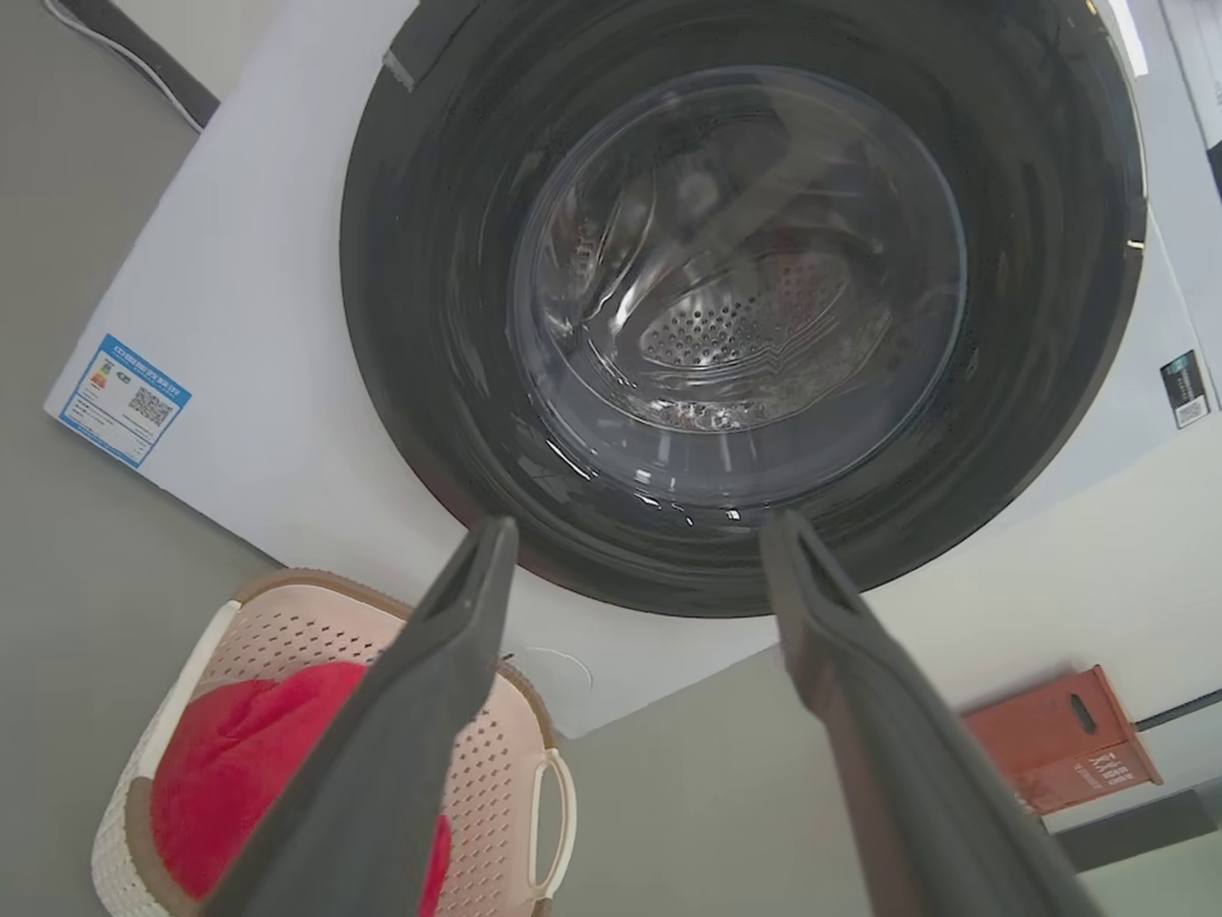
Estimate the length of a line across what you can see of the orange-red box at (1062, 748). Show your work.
Actual span ≈ 25.5 cm
Endpoints: (1039, 688), (1082, 801)
Span in pixels = √((1082 − 1039)² + (801 − 688)²) = 121 px
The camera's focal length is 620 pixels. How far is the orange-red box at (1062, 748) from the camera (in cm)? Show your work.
Depth = focal length × actual span / span in pixels = 620 × 25.5 / 121 = 130.7 cm
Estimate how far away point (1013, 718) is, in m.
1.334
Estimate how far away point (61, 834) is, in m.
0.373
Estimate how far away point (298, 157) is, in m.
0.373
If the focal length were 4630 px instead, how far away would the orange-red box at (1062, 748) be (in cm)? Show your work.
Depth = focal length × actual span / span in pixels = 4630 × 25.5 / 121 = 975.7 cm
